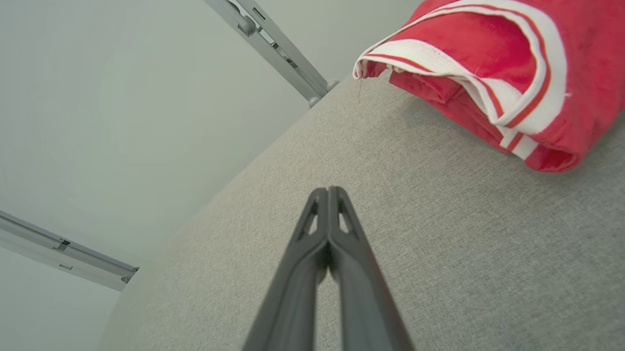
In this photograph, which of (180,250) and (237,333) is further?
(180,250)

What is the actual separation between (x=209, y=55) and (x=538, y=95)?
768mm

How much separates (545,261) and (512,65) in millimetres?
110

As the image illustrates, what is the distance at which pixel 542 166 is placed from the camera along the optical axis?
0.16 meters

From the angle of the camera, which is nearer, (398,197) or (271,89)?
(398,197)

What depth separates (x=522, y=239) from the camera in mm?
163

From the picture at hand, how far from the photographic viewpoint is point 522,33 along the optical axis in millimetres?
166

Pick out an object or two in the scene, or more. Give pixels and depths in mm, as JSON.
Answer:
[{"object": "garment", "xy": [509, 47], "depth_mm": 169}]

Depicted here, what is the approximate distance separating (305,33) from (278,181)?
0.51m

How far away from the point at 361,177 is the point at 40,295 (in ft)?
3.57

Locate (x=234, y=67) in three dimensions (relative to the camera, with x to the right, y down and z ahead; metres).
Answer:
(-0.205, -0.287, 0.776)

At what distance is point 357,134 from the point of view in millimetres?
325

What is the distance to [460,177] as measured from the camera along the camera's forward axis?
0.686ft

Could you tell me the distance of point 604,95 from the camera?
0.455ft

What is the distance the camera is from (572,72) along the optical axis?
0.14 metres

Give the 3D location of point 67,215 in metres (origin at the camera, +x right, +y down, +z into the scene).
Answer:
(-0.827, 0.136, 0.983)

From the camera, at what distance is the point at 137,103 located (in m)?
0.80

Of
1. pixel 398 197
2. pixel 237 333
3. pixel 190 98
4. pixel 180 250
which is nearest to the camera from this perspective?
pixel 398 197
